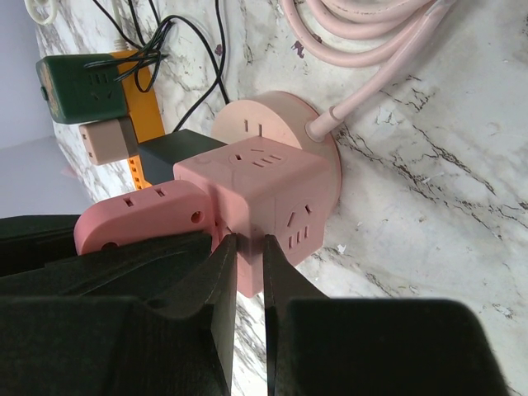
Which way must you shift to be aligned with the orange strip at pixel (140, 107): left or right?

Left, as far as I can tell.

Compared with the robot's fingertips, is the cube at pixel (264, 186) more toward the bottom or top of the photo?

The cube at pixel (264, 186) is nearer the top of the photo than the robot's fingertips.

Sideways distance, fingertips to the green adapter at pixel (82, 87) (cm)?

For the green adapter at pixel (82, 87): 15.6 cm left.

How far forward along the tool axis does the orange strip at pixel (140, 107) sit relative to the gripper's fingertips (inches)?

8.0 in or so.

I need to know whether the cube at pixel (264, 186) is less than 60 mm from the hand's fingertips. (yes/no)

Yes.

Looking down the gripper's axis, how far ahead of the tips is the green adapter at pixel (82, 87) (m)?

Close to 0.179 m.

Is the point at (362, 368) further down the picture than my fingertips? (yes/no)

Yes.

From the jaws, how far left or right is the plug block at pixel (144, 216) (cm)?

4.1 cm left, more or less.

